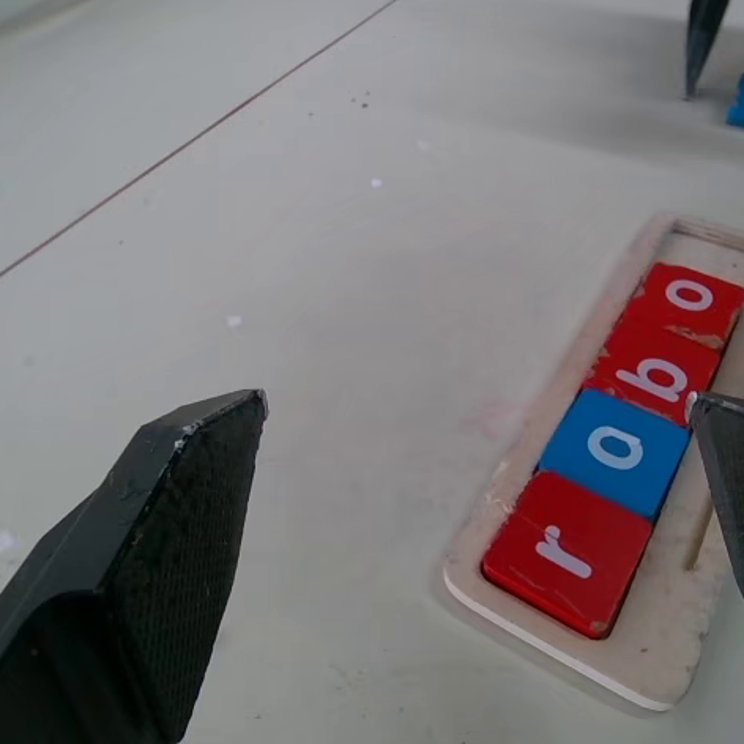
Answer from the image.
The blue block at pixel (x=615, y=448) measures 3.2 cm across.
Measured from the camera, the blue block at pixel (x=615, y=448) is 16.8 cm away.
